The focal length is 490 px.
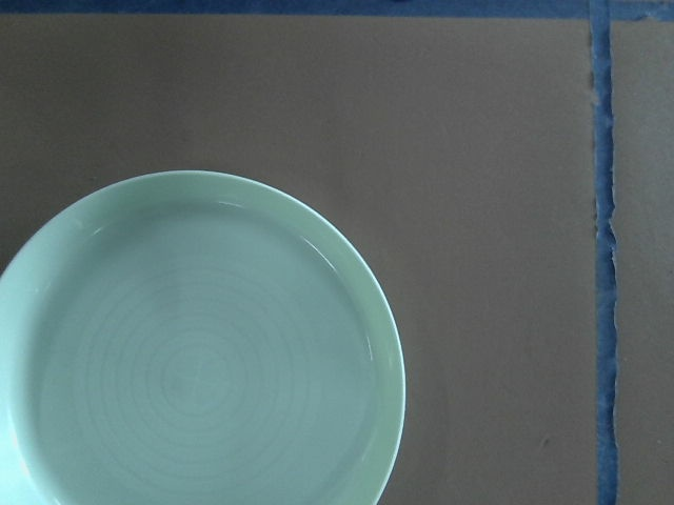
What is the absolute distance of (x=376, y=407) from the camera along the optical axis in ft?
0.745

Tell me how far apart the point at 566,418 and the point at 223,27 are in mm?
248

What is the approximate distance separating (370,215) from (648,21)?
16.7cm

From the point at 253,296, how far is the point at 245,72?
0.110 m

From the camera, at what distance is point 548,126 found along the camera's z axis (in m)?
0.234

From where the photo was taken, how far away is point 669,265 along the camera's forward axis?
0.749 ft

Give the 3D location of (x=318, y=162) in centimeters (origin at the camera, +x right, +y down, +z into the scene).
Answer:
(-0.9, -4.5, 23.7)

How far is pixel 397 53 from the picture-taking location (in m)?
0.238

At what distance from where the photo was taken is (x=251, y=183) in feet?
0.735

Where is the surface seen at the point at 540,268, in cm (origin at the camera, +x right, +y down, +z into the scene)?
(9.6, 0.7, 22.9)

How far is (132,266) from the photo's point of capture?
23.3cm

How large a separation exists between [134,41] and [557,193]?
22.0 centimetres

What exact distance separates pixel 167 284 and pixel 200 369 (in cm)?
4.3

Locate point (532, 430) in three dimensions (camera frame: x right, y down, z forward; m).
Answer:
(0.090, 0.081, 0.225)

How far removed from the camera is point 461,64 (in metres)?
0.237

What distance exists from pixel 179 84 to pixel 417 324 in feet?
0.541

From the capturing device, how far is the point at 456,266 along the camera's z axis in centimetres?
23.1

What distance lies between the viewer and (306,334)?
23.0 centimetres
